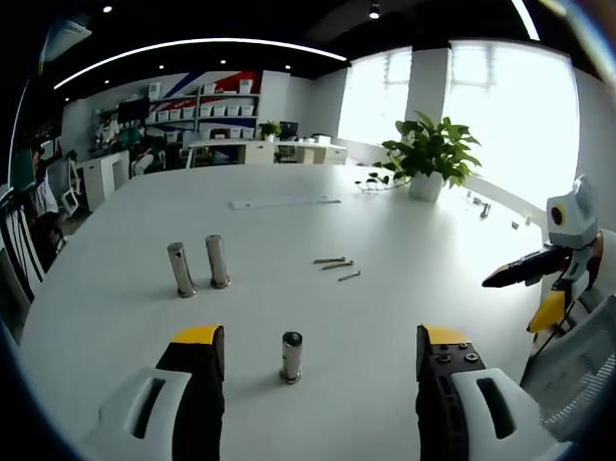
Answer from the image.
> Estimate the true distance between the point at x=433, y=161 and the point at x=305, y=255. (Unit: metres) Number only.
0.562
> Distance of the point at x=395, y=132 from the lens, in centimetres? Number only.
284.3
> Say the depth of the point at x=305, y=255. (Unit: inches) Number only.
13.0
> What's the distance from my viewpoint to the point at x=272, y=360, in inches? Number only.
6.5
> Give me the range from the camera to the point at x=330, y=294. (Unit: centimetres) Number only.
25.5
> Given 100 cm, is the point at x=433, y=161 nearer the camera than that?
yep
